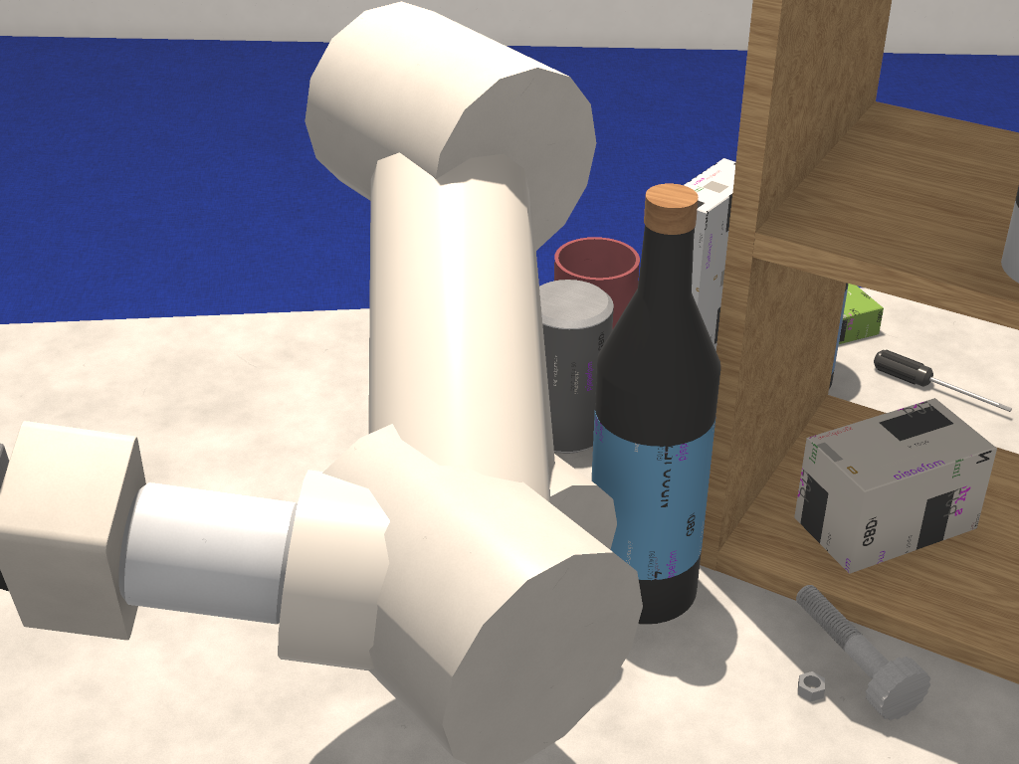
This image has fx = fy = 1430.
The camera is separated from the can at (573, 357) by 105.3 cm.
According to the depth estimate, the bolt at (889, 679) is 87.1 cm from the camera.
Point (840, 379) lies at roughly 119.3 cm from the camera.
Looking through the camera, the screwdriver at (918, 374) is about 117.5 cm away.
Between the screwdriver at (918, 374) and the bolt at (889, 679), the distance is 37.2 cm.
